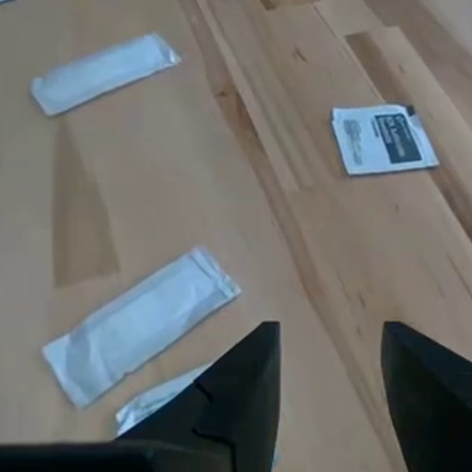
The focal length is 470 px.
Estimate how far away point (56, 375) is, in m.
0.205
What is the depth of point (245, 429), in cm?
6.4
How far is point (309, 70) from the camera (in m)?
0.308
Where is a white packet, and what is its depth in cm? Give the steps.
Location: (149, 316)
Edges: (59, 381), (218, 265)
Span in pixels = sqrt((218 - 59)^2 + (381 - 265)^2) = 197 px
Physical span ≈ 8.8 cm
Distance = focal length * physical span / span in pixels = 470 * 8.8 / 197 = 21.0 cm
